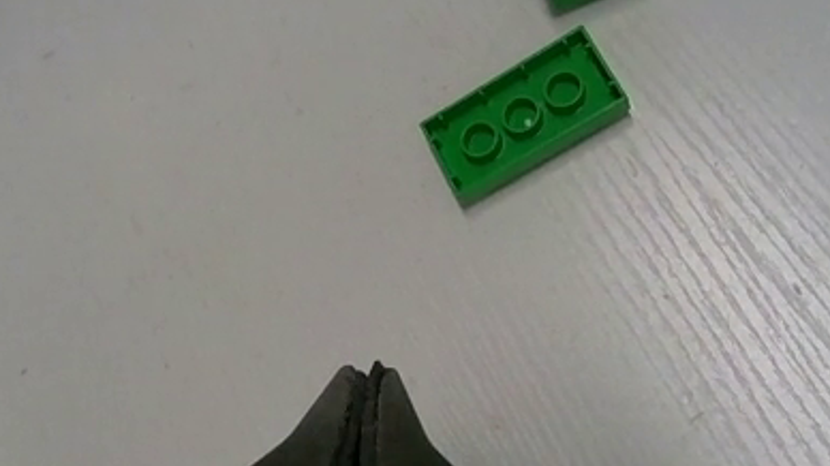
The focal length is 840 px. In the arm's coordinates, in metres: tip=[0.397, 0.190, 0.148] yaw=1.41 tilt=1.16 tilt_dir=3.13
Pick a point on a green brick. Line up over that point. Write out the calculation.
Green brick: at (559, 95)
Going straight down, the gripper lands at: (521, 441)
Error right in the image ≈ 0.018 m
Error up in the image ≈ 0.113 m
Image right, in the arm's axes = (cos(yaw), sin(yaw)) = (cos(1.41), sin(1.41)) = (0.160, 0.987)
Image up, in the arm's axes = (-sin(yaw), cos(yaw)) = (-0.987, 0.160)
Move = error right × image right + error up × image up = 0.018 × (0.160, 0.987) + 0.113 × (-0.987, 0.160) = (-0.109, 0.036) m
Target = tip + move = (0.397, 0.190) + (-0.109, 0.036) = (0.288, 0.226) m
Length of the move = √((-0.109)² + 0.036²) = 0.115 m
Lined up to begin with (within 0.02 m)? 0.115 ≥ 0.02, so no
